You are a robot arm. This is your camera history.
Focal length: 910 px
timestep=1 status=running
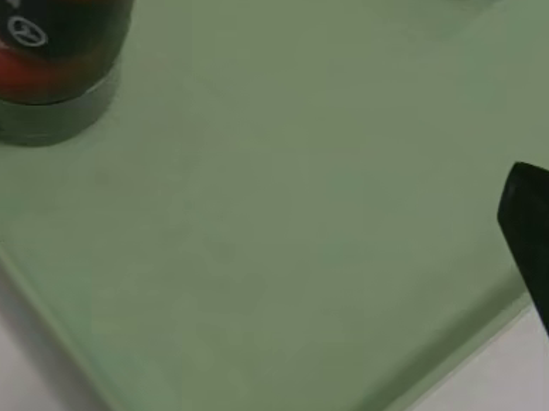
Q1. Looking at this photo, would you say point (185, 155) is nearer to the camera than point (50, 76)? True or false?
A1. False.

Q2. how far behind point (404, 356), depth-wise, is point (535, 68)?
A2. 4 cm.

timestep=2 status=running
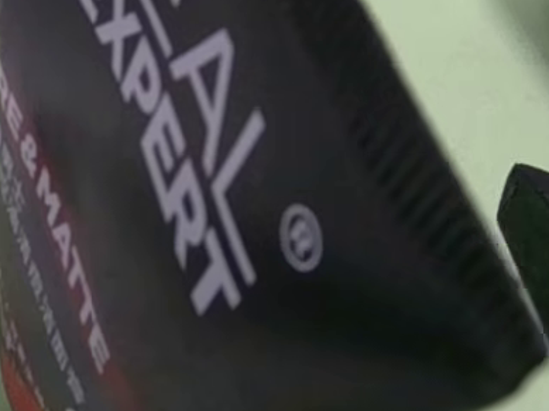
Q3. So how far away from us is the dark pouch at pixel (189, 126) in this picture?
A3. 6 cm.

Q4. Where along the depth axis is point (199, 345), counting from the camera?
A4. 6 cm.

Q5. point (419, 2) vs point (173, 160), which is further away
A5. Point (419, 2).

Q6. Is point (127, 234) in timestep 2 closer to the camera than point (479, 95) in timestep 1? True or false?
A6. True.

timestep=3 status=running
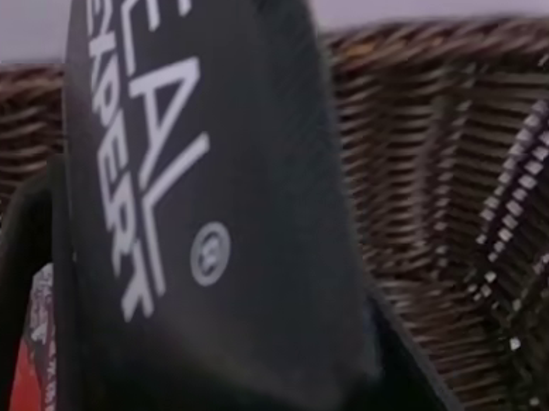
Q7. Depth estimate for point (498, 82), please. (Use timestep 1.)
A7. 28 cm.

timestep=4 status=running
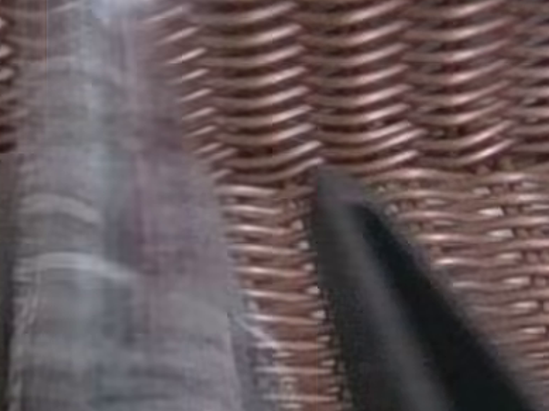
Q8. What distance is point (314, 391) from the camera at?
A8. 21 cm.

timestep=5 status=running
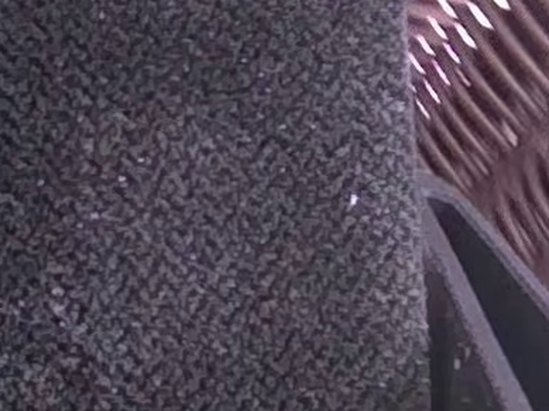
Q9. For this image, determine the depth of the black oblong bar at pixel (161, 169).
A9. 9 cm.

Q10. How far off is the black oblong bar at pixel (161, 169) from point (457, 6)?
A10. 12 cm.

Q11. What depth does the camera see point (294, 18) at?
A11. 9 cm.

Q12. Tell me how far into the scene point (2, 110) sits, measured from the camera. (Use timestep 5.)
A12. 9 cm.

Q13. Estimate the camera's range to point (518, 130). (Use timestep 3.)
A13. 31 cm.

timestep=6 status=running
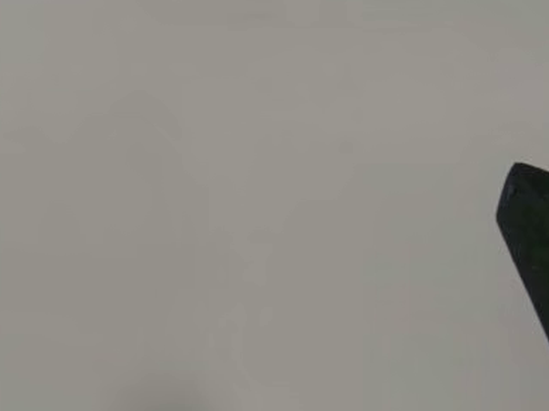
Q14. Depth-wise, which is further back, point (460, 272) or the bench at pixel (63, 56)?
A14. The bench at pixel (63, 56).

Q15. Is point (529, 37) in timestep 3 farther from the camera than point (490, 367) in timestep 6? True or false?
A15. True.

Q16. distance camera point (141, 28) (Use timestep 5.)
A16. 9 cm.

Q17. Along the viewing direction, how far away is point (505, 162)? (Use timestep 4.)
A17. 24 cm.

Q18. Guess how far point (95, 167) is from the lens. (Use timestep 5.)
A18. 9 cm.

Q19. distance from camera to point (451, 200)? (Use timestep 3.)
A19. 33 cm.

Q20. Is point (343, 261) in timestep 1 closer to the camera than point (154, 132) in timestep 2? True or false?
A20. False.

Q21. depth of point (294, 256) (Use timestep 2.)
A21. 5 cm.

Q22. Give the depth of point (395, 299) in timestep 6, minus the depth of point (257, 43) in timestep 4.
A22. 4 cm.

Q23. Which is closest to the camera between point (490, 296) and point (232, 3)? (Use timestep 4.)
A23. Point (232, 3).

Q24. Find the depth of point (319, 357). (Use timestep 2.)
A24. 5 cm.

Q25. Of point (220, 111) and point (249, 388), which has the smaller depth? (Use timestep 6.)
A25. Point (249, 388).

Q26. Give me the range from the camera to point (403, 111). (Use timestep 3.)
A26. 30 cm.

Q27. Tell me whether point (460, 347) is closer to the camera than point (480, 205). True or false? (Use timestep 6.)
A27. True.

